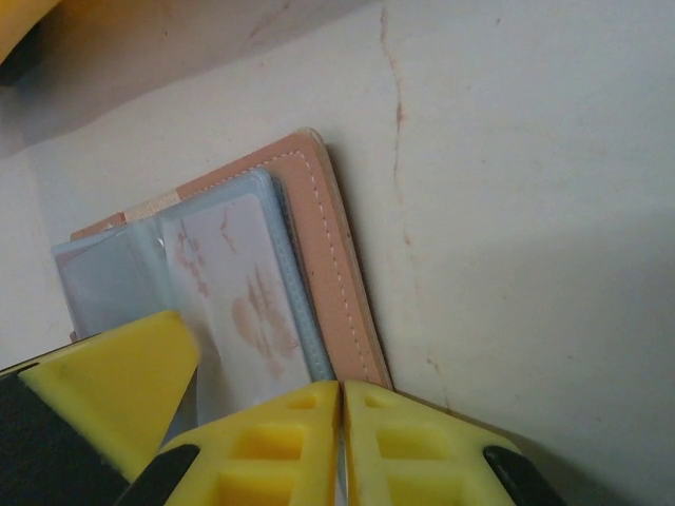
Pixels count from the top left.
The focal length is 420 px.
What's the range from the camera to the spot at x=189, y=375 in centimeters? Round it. 11 centimetres
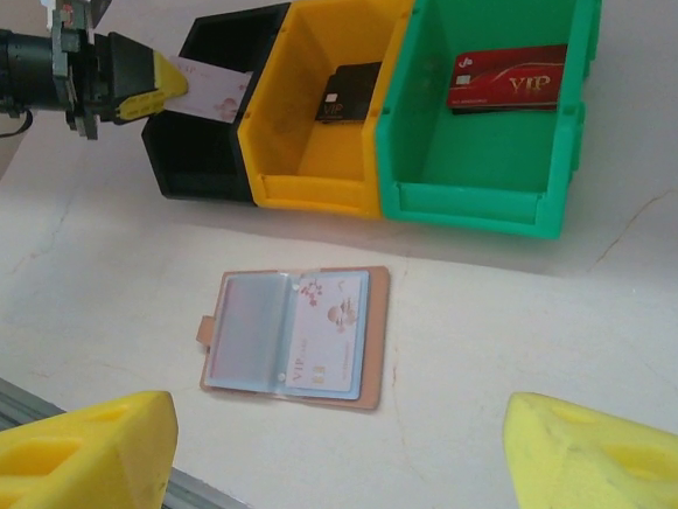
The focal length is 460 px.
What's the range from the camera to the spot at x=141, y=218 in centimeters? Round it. 50 centimetres
